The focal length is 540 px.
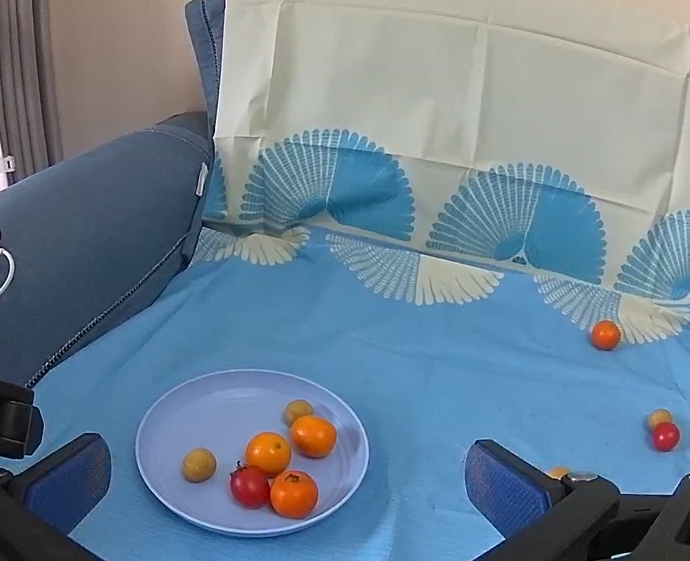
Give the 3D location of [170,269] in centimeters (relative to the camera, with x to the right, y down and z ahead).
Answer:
(-23.8, -1.6, 72.8)

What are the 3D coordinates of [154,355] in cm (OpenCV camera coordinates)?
(-20.1, 7.8, 55.2)

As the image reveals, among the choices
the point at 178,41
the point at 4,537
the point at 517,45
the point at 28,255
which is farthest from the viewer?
the point at 178,41

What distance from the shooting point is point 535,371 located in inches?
23.17

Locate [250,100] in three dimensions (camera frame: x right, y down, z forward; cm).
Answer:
(-13.5, -26.6, 77.3)

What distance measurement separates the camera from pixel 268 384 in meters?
0.517

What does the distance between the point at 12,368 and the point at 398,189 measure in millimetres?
554

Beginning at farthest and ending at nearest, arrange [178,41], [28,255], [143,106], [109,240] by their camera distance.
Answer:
[143,106] → [178,41] → [109,240] → [28,255]

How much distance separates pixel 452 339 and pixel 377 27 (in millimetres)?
446

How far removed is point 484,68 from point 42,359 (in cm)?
66.3

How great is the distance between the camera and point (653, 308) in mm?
699

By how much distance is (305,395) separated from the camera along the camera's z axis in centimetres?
51.1

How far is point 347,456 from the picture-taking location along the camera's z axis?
0.450 meters

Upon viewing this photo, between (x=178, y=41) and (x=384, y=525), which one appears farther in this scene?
(x=178, y=41)

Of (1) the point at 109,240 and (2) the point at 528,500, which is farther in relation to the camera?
(1) the point at 109,240

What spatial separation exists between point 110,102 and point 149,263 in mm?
567

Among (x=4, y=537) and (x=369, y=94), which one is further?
(x=369, y=94)

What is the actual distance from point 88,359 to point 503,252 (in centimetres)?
57.1

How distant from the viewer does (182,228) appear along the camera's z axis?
75.7 cm

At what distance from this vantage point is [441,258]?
0.791 m

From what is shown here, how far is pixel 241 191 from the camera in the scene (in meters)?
0.801

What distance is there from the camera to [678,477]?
1.459 feet

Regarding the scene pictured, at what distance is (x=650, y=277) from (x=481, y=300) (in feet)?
0.932
